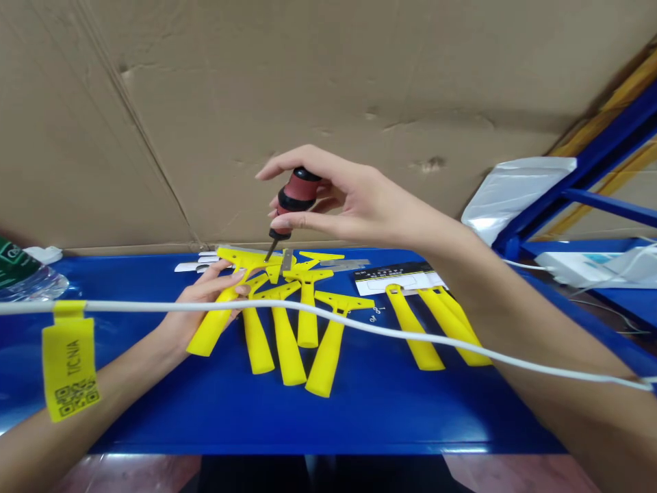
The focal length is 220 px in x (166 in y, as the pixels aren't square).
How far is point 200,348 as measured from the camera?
0.219 m

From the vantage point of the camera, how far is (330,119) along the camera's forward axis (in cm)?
30.5

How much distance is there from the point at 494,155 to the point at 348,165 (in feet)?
1.193

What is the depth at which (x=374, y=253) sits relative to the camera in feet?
1.699

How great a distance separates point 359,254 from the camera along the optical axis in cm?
51.1

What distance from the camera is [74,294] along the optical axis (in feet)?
1.069

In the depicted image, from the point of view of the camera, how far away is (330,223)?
0.610ft

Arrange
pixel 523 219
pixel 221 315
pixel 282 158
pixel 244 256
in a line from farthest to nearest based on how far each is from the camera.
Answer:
pixel 523 219
pixel 244 256
pixel 221 315
pixel 282 158

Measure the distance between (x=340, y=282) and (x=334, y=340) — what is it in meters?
0.144

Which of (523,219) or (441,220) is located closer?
(441,220)

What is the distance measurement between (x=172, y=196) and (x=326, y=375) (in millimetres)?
439

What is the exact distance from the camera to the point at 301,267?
1.476ft

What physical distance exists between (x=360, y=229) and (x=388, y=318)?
0.262 m

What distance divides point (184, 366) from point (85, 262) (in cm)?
47.2

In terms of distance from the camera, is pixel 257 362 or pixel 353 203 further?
pixel 257 362

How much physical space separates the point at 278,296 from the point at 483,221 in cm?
45.6

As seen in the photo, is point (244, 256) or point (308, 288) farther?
point (308, 288)

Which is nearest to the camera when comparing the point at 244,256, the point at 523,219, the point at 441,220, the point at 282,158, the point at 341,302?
the point at 282,158

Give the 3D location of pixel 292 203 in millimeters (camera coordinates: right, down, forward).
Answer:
(-33, -52, 194)

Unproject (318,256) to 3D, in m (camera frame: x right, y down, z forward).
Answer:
(-0.024, 0.030, 0.490)

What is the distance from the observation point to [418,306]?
1.318 feet

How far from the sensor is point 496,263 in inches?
7.97

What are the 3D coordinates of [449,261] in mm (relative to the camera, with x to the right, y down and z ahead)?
(94, 16, 201)
